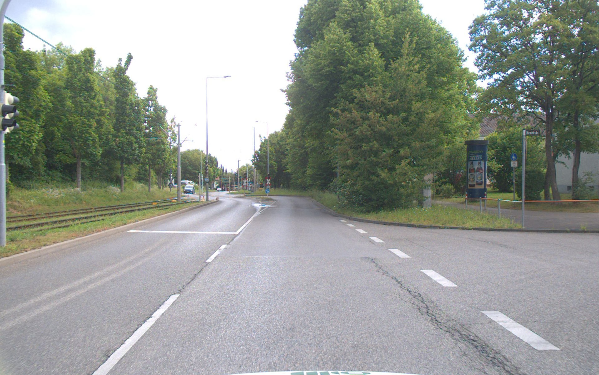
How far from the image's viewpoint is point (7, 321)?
5.71m

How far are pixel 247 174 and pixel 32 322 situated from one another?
59265 mm

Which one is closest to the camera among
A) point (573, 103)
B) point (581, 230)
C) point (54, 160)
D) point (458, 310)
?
point (458, 310)

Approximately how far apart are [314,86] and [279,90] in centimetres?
412

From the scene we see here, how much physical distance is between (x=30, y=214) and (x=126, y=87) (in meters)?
22.7

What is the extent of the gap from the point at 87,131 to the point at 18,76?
1015 centimetres

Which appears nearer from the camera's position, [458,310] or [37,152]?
[458,310]

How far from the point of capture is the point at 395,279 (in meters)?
8.42

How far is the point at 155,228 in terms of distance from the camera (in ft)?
57.8

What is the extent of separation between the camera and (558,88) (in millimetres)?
27921

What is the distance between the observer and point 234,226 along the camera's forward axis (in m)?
19.1

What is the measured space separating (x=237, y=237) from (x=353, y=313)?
9454 mm

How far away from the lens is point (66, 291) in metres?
7.35

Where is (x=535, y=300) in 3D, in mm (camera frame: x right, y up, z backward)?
(3157, -1504, -6893)

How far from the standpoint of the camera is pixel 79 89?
124 ft

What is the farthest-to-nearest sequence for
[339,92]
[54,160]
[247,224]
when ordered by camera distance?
[54,160] > [339,92] > [247,224]

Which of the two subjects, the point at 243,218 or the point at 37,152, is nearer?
the point at 243,218

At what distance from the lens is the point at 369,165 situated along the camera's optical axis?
25596 millimetres

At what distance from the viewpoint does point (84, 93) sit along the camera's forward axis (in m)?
38.2

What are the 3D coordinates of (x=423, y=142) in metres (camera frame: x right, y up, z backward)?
(5.77, 1.92, -24.41)

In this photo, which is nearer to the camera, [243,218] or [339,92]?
[243,218]

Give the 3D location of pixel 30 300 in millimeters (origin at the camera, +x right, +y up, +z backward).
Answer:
(-3721, -1499, -6835)

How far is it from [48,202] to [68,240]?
70.2 ft
